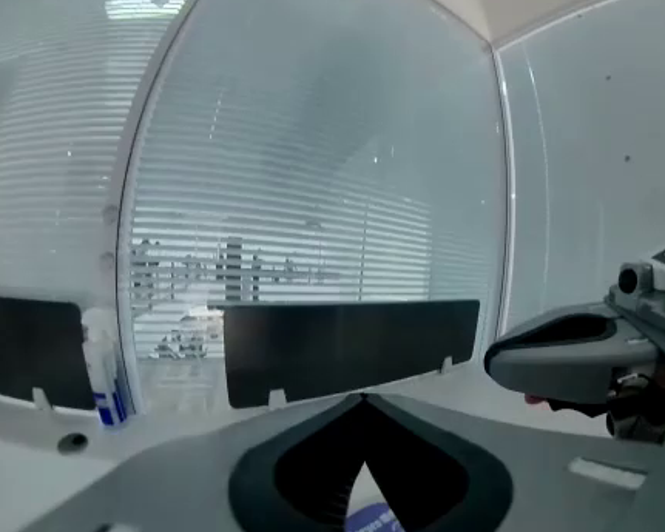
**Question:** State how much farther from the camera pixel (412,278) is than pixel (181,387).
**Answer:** 195 millimeters.

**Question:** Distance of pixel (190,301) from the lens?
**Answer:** 443 millimeters.

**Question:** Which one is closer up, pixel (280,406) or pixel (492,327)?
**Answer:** Pixel (280,406).

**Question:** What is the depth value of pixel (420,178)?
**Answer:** 626 millimeters.

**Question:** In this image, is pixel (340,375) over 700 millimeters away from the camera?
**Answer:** Nope.

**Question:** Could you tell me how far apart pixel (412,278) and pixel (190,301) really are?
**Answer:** 550 millimeters.

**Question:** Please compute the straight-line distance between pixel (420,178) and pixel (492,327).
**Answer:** 669 millimeters.

